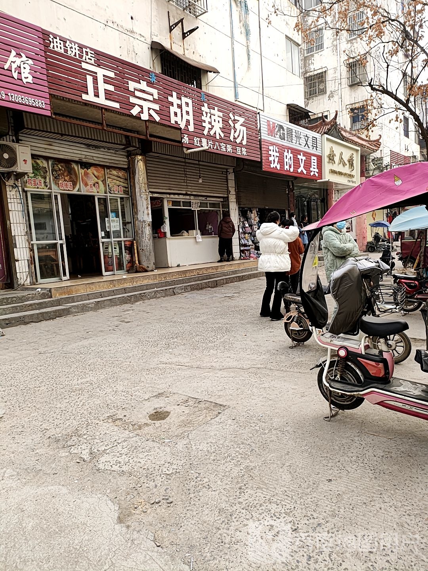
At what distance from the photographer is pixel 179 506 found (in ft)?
7.37

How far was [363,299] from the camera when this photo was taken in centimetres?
322

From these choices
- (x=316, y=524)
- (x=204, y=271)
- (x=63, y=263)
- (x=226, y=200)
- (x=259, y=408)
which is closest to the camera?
(x=316, y=524)

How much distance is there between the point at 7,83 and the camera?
258 inches

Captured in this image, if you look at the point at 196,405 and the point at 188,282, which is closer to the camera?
the point at 196,405

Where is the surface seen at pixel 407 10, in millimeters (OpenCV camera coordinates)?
(5675, -8045, 11500)

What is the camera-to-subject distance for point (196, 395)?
379 cm

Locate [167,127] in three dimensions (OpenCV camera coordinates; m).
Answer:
(-1.23, -4.21, 10.45)

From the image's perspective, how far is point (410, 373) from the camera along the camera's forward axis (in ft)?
13.3

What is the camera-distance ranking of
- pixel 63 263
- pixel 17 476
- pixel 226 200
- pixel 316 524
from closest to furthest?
pixel 316 524
pixel 17 476
pixel 63 263
pixel 226 200

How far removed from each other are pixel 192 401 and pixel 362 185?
239 centimetres

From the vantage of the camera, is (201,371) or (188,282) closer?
(201,371)

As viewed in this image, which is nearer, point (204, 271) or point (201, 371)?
point (201, 371)

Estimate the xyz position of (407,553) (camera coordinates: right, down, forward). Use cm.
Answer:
(91, 126, 184)

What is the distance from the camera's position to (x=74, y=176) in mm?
10109

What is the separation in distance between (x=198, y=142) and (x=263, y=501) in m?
9.68

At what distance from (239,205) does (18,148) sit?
8.94 m

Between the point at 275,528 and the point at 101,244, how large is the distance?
9.67 meters

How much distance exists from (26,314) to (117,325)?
1718mm

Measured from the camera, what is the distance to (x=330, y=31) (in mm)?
25203

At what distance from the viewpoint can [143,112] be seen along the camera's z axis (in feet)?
29.3

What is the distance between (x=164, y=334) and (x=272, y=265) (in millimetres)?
2105

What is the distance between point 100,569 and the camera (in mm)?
1822
